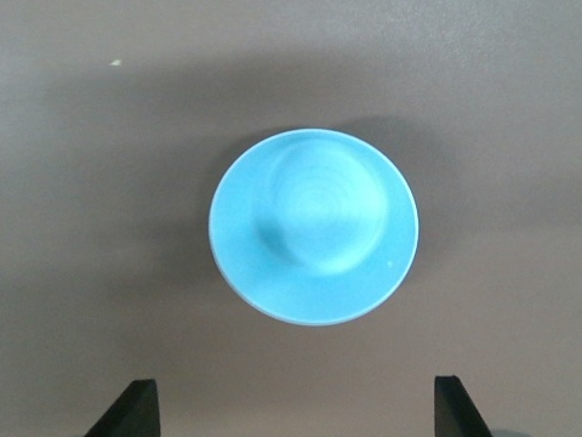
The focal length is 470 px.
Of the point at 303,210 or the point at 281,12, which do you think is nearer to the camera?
the point at 281,12

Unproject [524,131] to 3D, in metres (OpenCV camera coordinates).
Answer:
(0.146, -0.054, 0.282)

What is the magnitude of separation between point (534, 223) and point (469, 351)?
106mm

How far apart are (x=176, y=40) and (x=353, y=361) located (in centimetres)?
25.2

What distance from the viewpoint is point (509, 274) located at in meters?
0.31

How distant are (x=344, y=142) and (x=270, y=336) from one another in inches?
6.24

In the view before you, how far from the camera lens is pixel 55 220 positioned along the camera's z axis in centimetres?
33.7

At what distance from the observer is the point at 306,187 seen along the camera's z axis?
1.010 ft

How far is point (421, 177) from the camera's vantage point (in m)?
0.30

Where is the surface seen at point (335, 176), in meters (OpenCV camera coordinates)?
(0.029, -0.027, 0.303)

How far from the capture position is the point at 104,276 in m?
0.35

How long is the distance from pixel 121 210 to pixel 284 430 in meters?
0.21

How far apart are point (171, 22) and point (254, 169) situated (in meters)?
0.10

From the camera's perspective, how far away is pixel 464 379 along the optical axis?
1.133 ft

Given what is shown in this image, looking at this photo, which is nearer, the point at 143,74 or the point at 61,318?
the point at 143,74

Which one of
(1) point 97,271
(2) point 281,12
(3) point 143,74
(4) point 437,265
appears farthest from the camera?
(1) point 97,271

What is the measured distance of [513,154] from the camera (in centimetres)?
28.7

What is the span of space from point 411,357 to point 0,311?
309mm

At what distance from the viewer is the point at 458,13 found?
0.27m

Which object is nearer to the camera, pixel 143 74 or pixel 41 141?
pixel 143 74

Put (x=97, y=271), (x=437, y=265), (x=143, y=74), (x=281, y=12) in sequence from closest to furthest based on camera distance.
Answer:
(x=281, y=12), (x=143, y=74), (x=437, y=265), (x=97, y=271)

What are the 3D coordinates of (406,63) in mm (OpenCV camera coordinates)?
(70, -93, 277)

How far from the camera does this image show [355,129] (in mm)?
294
